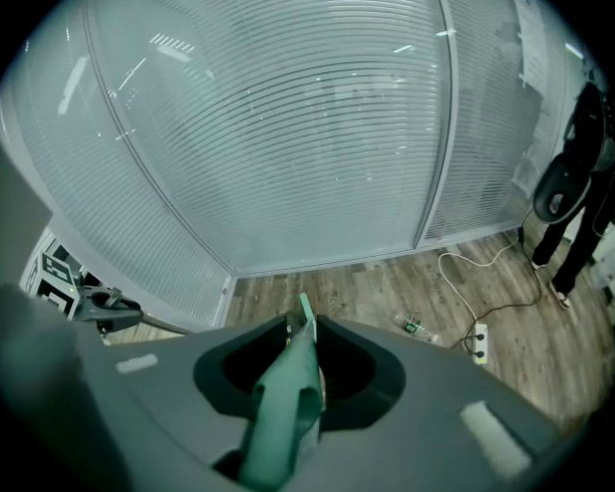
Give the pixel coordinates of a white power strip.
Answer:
(479,339)

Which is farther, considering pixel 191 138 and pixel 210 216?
pixel 210 216

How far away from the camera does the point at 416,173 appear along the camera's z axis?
53.0 cm

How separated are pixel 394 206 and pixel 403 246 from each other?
13.16 inches

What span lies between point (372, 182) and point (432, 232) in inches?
21.52

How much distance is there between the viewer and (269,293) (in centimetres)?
92.0

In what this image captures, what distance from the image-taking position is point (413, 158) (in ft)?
1.59

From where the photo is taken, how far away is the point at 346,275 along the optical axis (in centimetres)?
88.7

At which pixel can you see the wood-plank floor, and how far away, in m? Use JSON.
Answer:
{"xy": [363, 293], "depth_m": 0.790}

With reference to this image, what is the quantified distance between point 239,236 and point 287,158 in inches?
19.31

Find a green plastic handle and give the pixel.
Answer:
(284, 413)

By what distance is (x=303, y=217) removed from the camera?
0.70 m

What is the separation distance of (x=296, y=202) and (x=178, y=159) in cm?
54.0

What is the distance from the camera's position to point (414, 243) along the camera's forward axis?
82.7cm

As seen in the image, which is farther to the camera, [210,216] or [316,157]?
[210,216]

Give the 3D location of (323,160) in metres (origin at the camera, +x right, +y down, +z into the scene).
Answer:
(0.060, -0.311, 0.508)

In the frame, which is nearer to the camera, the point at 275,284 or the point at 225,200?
the point at 225,200

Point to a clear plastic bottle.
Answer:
(411, 323)

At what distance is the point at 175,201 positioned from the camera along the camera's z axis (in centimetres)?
59.1

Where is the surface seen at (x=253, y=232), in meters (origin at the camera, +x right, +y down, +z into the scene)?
(-0.282, -0.071, 0.764)

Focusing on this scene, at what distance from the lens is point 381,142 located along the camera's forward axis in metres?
0.45
